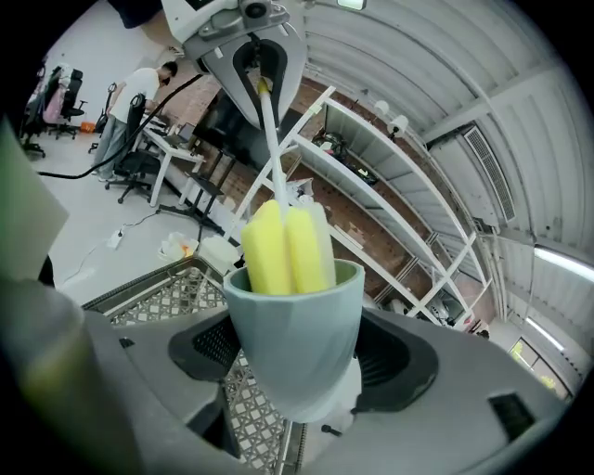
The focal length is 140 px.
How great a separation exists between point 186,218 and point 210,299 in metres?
1.72

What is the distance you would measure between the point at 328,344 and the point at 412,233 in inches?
50.90

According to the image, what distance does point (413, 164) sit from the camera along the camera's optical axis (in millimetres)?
846

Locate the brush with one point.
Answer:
[285,249]

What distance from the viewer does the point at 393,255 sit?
166.2 cm

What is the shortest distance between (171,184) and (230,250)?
195.4 centimetres

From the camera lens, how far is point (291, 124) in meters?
1.03

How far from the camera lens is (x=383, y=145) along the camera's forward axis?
3.060ft

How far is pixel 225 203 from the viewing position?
70.44 inches

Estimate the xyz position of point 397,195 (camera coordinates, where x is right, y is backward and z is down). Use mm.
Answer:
(1208, -1451, -506)

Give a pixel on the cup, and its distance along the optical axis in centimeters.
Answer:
(296, 320), 5.4 centimeters

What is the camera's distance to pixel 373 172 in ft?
4.64

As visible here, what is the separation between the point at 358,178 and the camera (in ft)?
3.07

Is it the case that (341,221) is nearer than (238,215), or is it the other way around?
(238,215)

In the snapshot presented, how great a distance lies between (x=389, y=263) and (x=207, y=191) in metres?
2.32

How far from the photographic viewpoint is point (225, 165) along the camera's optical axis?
5.481 feet

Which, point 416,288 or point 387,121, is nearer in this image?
point 387,121

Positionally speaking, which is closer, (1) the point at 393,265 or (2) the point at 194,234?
(2) the point at 194,234

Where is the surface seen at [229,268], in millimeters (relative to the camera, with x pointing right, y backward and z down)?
(-549, -1058, 255)
